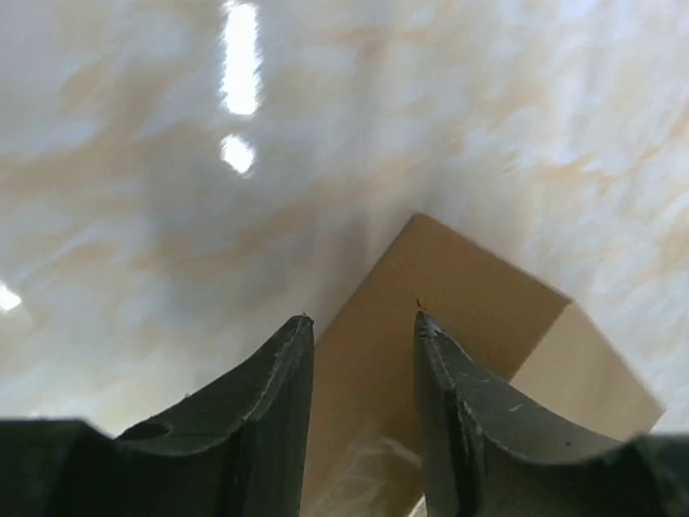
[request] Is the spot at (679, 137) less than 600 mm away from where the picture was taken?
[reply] yes
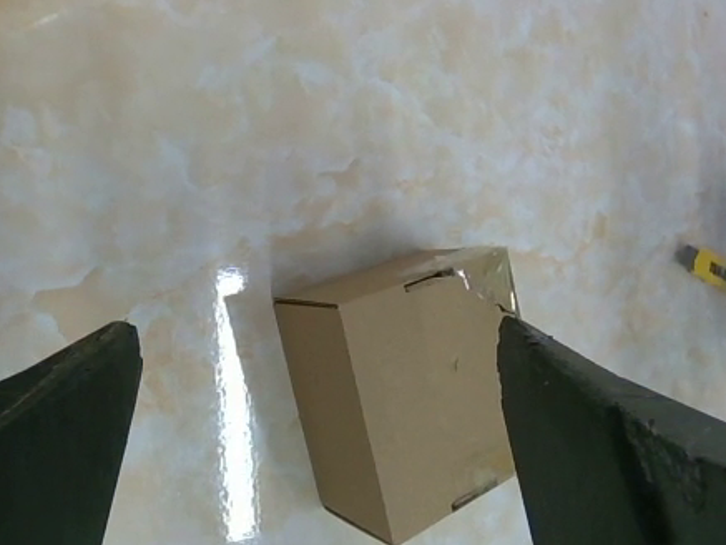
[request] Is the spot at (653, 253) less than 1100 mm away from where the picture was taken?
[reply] yes
